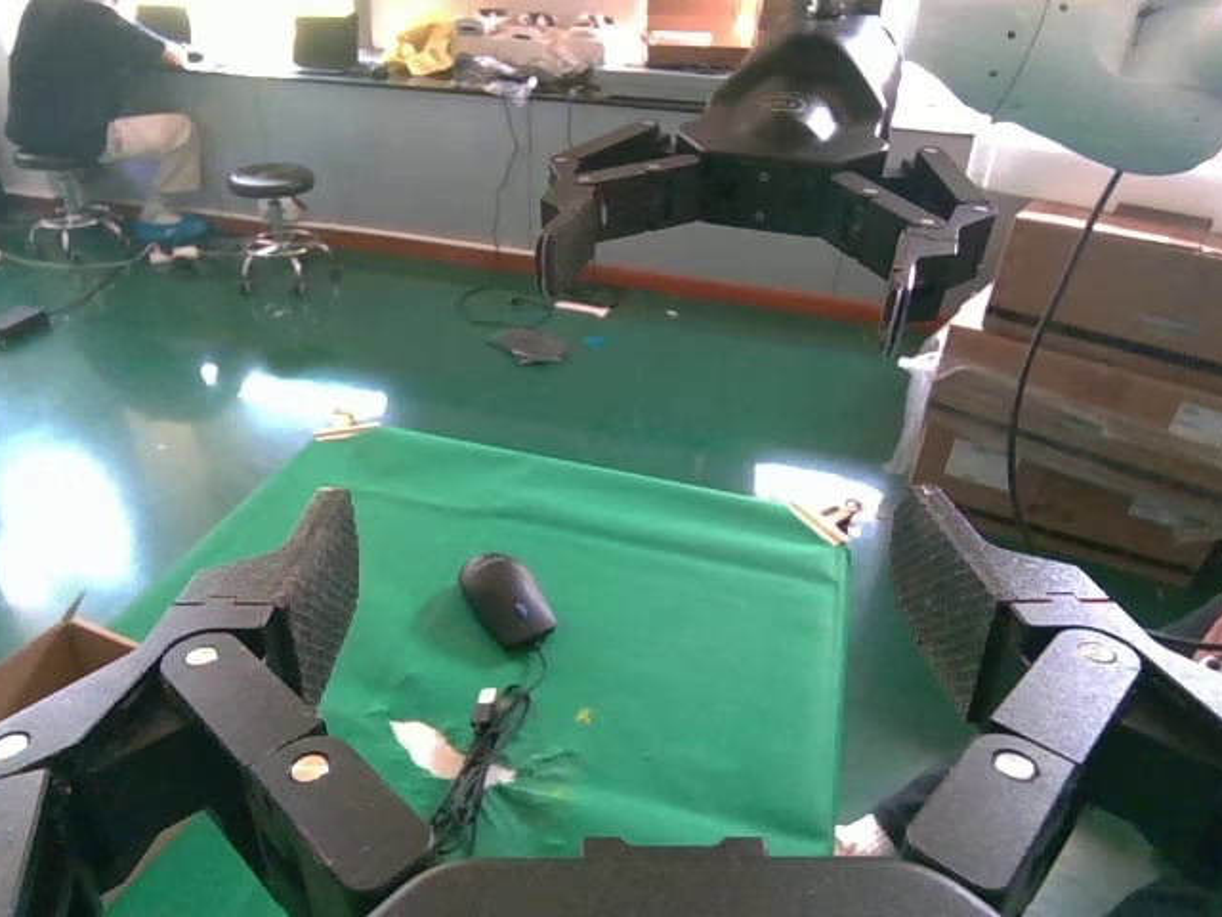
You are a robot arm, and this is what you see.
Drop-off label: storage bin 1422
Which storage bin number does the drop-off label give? The label gives storage bin 1422.
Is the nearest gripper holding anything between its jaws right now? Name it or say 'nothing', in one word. Nothing
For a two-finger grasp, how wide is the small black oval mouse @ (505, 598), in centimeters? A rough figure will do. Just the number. 6
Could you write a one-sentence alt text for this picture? A wired computer mouse lies on a green cloth between open black gripper jaws, with a second gripper hanging above and a workshop behind.
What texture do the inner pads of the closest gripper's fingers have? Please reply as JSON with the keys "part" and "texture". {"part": "inner finger pads", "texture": "rough, grid-like ridges"}
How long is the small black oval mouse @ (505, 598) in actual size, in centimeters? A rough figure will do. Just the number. 9
